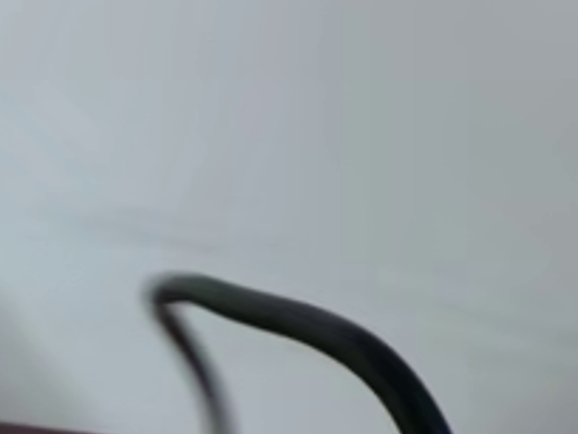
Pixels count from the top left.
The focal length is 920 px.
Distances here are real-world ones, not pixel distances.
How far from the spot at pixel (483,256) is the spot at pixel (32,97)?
8.7 inches

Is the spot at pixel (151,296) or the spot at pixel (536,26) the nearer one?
the spot at pixel (536,26)

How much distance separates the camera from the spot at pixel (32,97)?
14.9 inches

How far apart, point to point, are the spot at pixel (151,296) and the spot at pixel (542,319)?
8.2 inches

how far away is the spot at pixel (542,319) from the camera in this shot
19.5 inches

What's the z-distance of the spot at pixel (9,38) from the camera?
14.2 inches

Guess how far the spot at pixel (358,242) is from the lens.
17.5 inches

